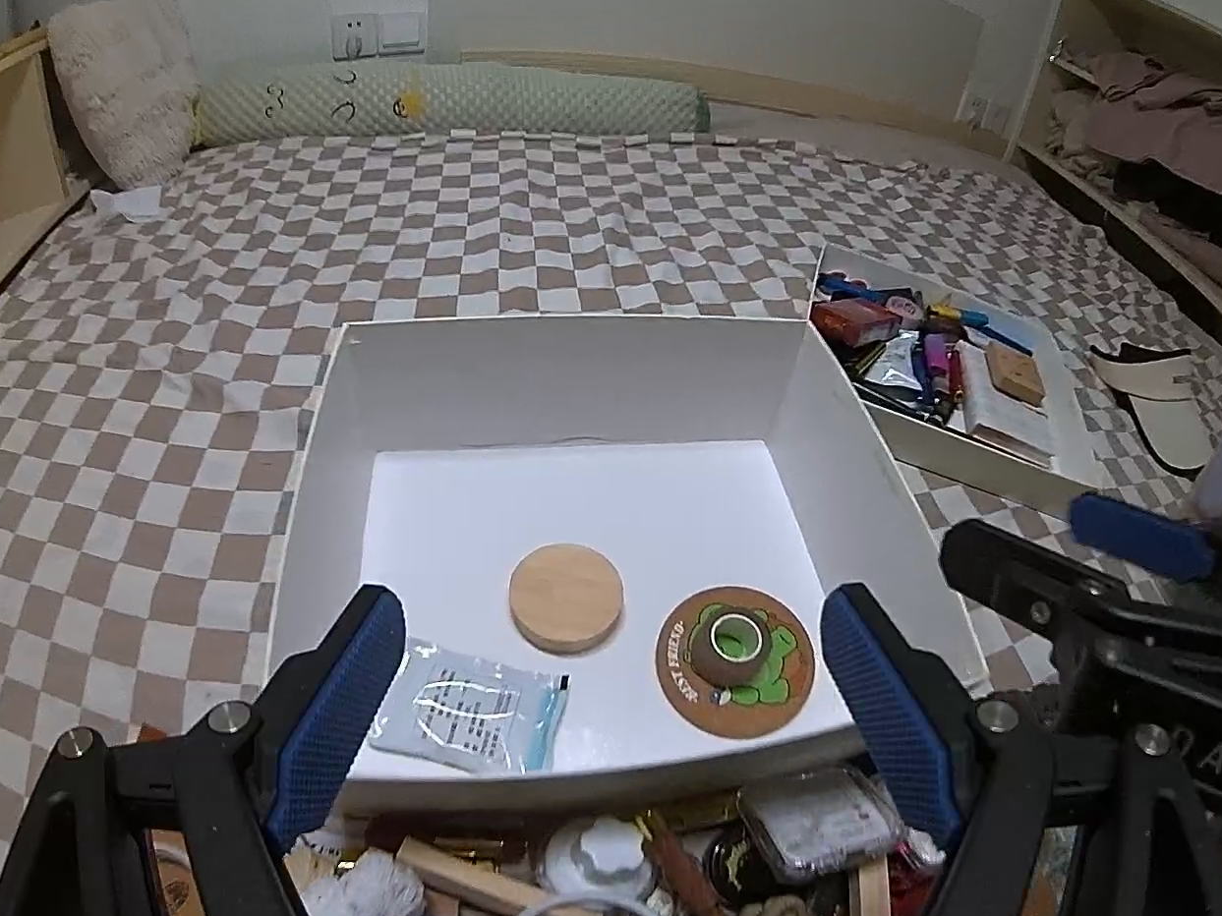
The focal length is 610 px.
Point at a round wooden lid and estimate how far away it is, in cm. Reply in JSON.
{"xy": [565, 600], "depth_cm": 33.9}
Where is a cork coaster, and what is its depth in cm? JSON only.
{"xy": [772, 691], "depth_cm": 31.7}
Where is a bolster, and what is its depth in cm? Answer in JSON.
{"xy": [457, 106], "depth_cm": 85.0}
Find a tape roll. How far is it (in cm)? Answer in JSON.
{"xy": [732, 644], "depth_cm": 32.5}
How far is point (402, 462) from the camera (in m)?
0.415
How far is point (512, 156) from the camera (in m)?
0.798
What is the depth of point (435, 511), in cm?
39.0
